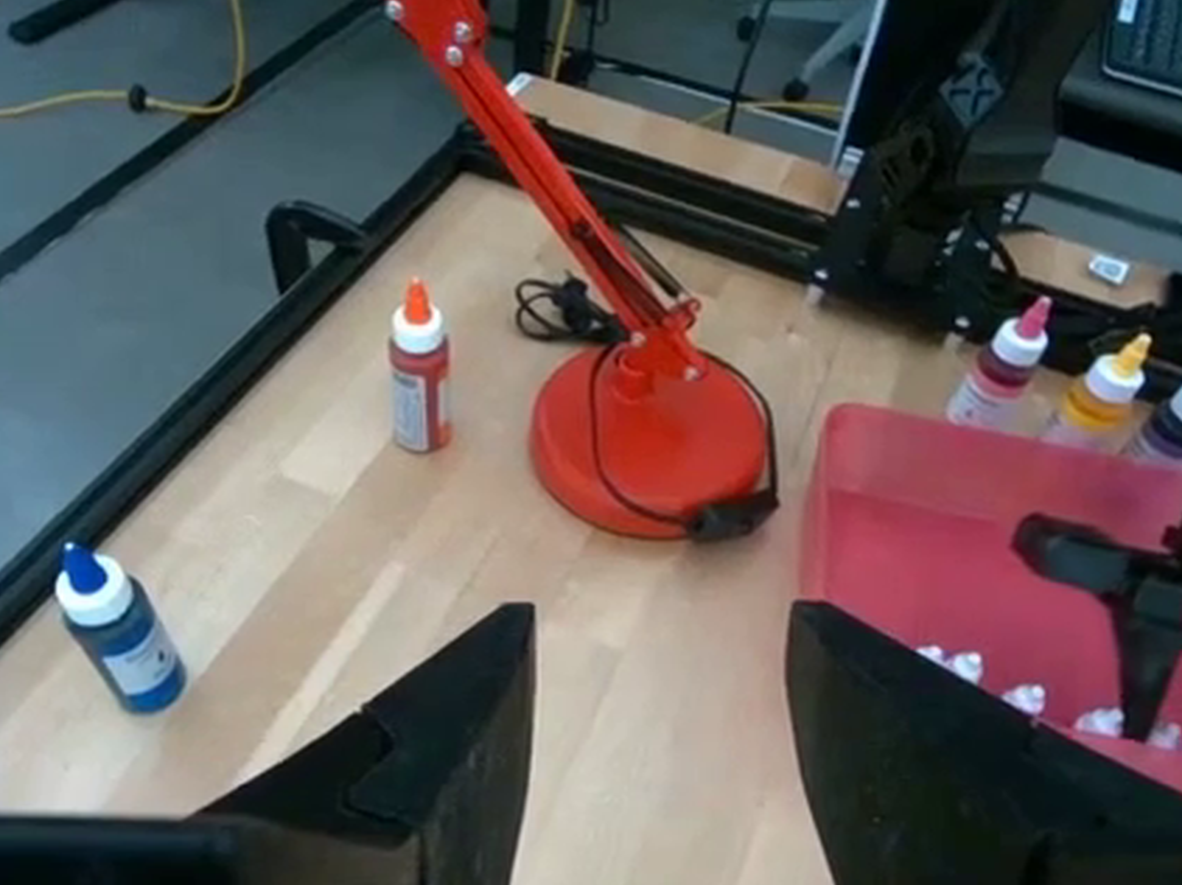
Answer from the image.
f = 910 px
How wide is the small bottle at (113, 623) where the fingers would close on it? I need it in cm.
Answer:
3.2
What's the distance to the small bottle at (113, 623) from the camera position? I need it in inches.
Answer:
15.3
